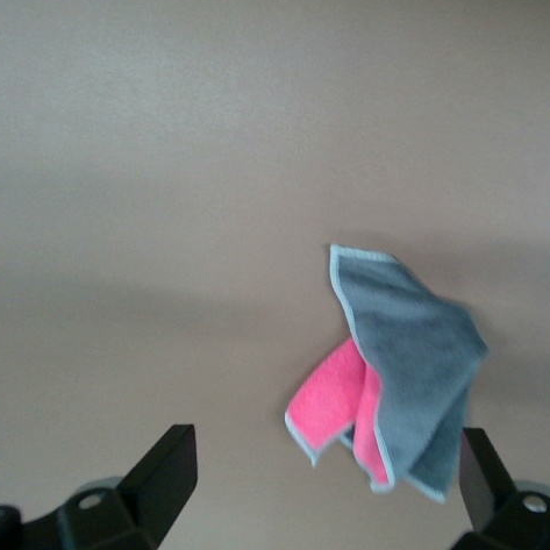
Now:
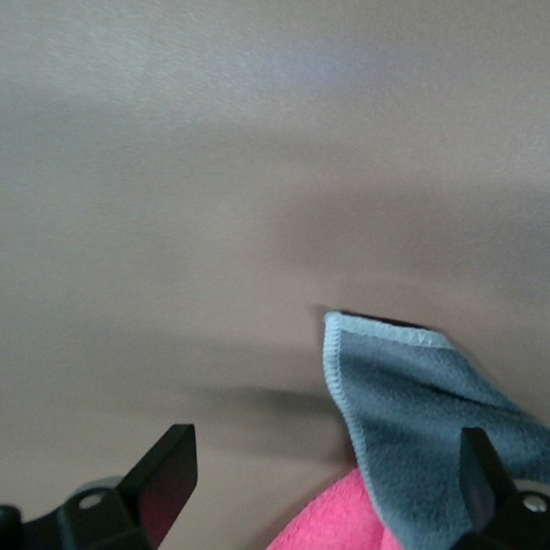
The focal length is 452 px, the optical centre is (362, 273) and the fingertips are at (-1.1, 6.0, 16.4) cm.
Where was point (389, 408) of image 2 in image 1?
[366, 296]
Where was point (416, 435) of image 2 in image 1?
[381, 309]
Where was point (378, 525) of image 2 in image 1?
[362, 363]
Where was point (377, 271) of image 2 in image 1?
[356, 223]
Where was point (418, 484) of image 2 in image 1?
[382, 335]
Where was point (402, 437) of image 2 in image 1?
[373, 311]
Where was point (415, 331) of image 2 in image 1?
[377, 254]
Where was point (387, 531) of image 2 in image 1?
[367, 365]
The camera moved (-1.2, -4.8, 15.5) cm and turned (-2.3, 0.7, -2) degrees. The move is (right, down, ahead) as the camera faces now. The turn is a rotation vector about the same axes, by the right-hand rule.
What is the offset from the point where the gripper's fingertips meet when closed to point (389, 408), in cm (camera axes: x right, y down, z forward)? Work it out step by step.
Match in image 1: (366, 296)
Lens distortion: small
Without the rotation = (366, 296) rotated by (2.3, -0.7, 2) degrees = (360, 278)
Disparity in y = 278 − 408 = -130 px
Pixels from centre = 278 − 273 = 5 px
Depth = (focal length × move down − pixels from centre × move ahead) / disparity = (452 × (-4.8) − 5 × 15.5) / (-130) = (-2169.6 − 77.5) / (-130) = -2247.1 / (-130) = 17.3 cm
Right of the camera = (x − centre x) × depth / focal length = (389 − 362) × 17.3 / 452 = 1.0 cm
Down from the camera = (y − centre y) × depth / focal length = (408 − 273) × 17.3 / 452 = 5.2 cm
Offset = (right, down, depth) − fingertips = (1.0, 5.2, 17.3) − (-1.1, 6.0, 16.4) = (2.1, -0.8, 0.9) cm
Between the fingers? maybe
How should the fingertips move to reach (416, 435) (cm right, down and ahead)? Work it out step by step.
Match in image 1: (381, 309)
Lens distortion: small
Without the rotation = (381, 309) rotated by (2.3, -0.7, 2) degrees = (374, 291)
Disparity in y = 291 − 435 = -144 px
Pixels from centre = 291 − 273 = 18 px
Depth = (focal length × move down − pixels from centre × move ahead) / disparity = (452 × (-4.8) − 18 × 15.5) / (-144) = (-2169.6 − 279) / (-144) = -2448.6 / (-144) = 17.0 cm
Right of the camera = (x − centre x) × depth / focal length = (416 − 362) × 17.0 / 452 = 2.0 cm
Down from the camera = (y − centre y) × depth / focal length = (435 − 273) × 17.0 / 452 = 6.1 cm
Offset = (right, down, depth) − fingertips = (2.0, 6.1, 17.0) − (-1.1, 6.0, 16.4) = (3.1, 0.1, 0.6) cm
Between the fingers? maybe
